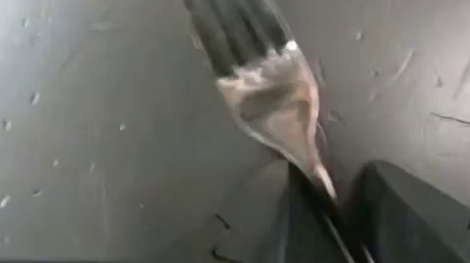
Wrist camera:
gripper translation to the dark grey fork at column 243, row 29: Left by 2.3 cm / up by 3.7 cm / forward by 0.9 cm.
